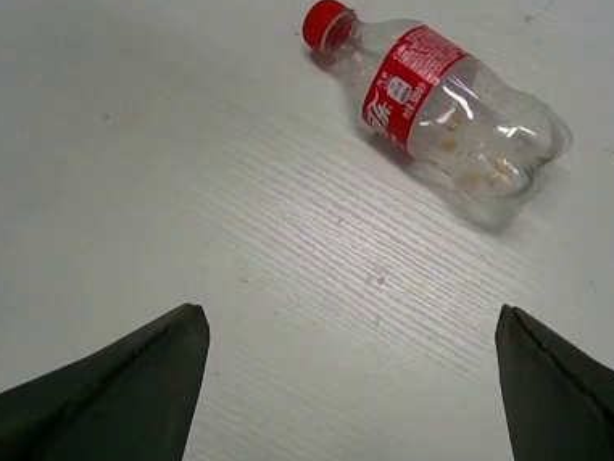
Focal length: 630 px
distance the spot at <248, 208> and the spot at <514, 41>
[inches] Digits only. 7.3
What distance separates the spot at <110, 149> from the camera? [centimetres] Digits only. 38.2
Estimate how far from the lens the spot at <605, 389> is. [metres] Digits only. 0.090
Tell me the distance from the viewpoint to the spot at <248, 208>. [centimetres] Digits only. 36.4
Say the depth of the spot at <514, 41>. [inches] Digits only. 14.5
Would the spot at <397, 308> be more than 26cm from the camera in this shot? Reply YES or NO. YES
